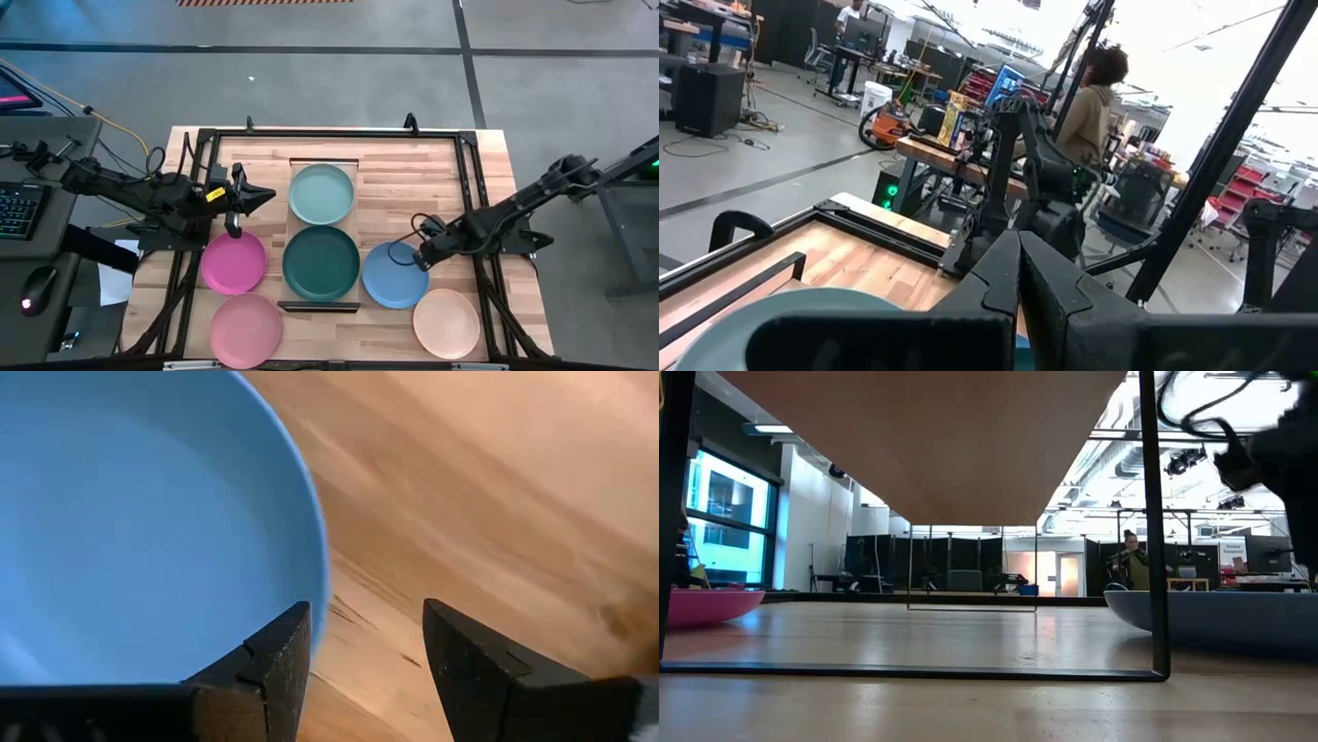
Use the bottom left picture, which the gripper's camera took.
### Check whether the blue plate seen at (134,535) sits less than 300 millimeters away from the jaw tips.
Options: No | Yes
Yes

